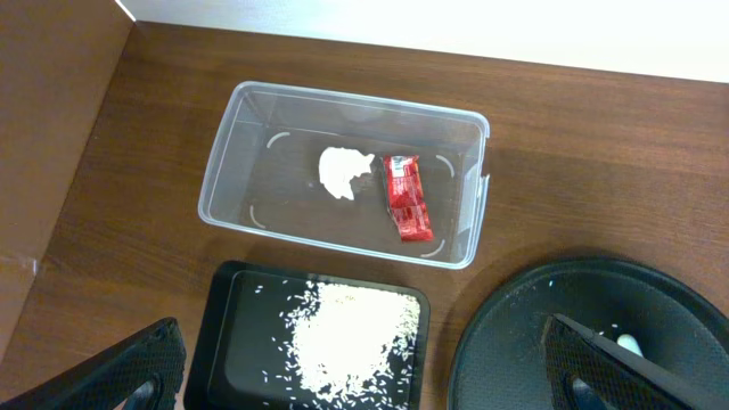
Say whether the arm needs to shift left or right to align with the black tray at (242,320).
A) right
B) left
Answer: B
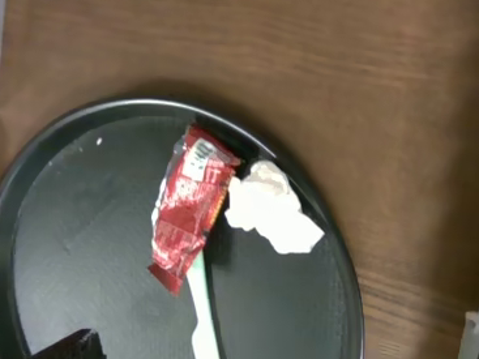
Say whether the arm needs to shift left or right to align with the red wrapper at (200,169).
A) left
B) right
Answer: A
